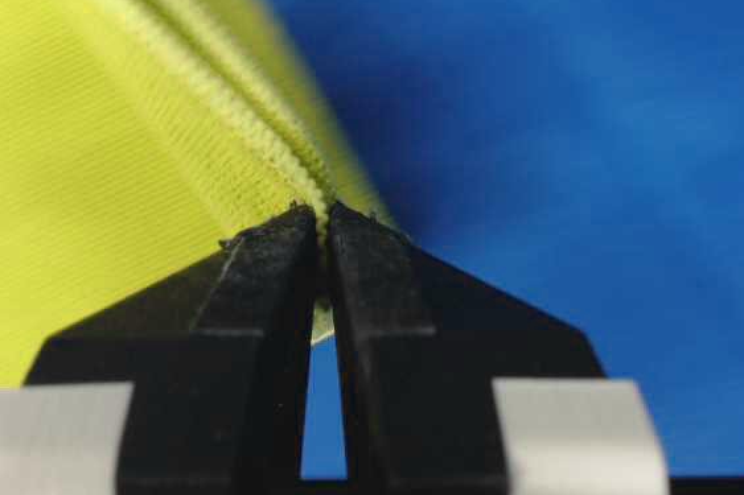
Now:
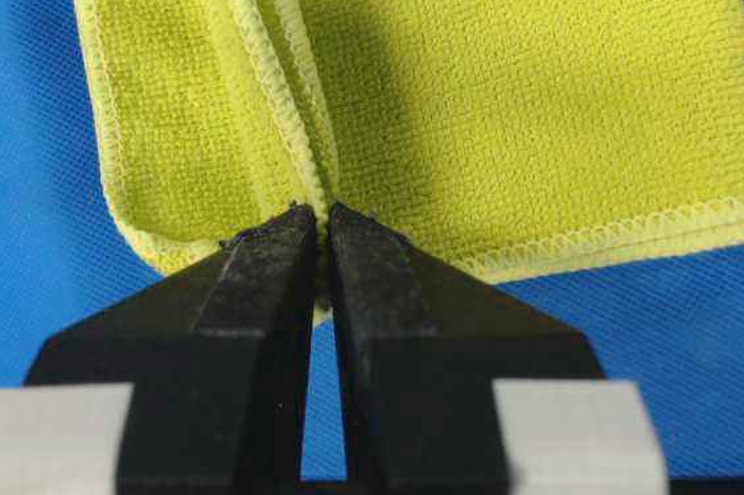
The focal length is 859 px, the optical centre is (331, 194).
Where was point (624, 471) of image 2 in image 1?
on the gripper
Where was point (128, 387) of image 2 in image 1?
on the gripper
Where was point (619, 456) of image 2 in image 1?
on the gripper
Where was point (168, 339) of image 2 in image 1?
on the gripper
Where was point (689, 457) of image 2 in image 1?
out of view
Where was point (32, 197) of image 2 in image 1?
out of view
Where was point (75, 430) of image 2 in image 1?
on the gripper
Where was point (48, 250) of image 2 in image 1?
out of view
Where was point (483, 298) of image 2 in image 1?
on the gripper
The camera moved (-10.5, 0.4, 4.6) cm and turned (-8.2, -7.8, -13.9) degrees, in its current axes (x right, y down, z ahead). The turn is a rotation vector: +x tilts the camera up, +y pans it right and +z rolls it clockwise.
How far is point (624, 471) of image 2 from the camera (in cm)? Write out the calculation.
Match in image 1: it moves with the camera, so can't triangulate
Depth by eye ≈ 7.2 cm
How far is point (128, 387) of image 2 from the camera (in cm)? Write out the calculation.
Match in image 1: it moves with the camera, so can't triangulate
Depth by eye ≈ 7.8 cm
